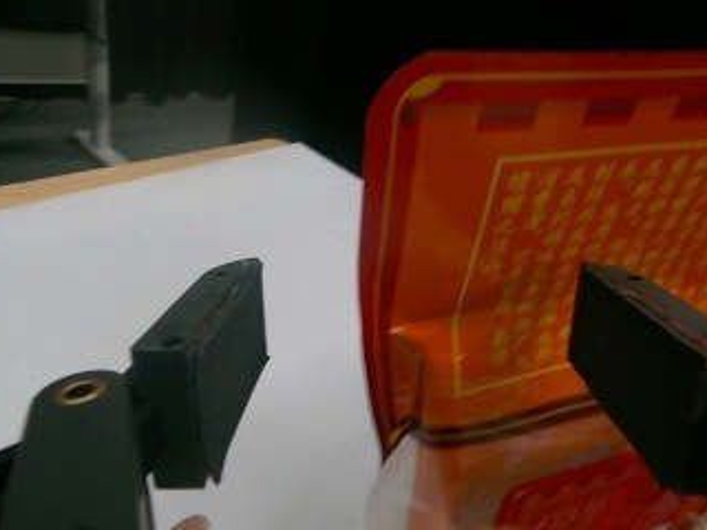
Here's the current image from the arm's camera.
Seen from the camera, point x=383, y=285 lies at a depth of 101 mm.
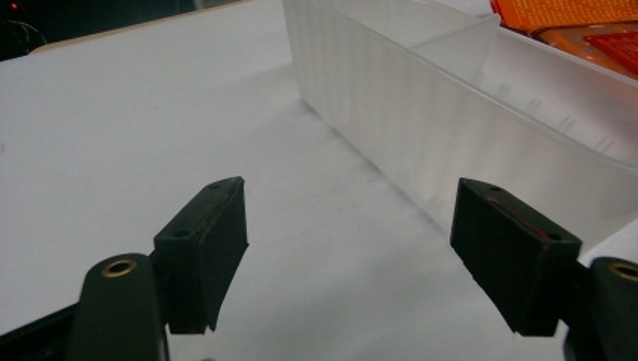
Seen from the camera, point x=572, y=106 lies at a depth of 219 mm.
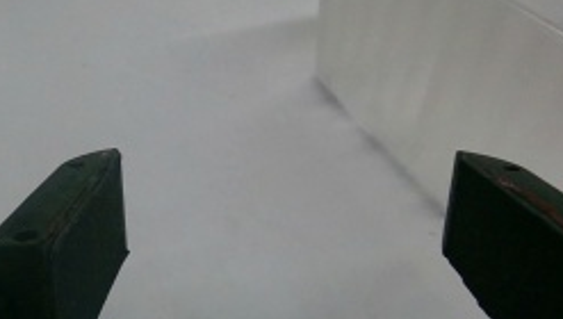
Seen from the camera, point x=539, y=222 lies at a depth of 79 mm.
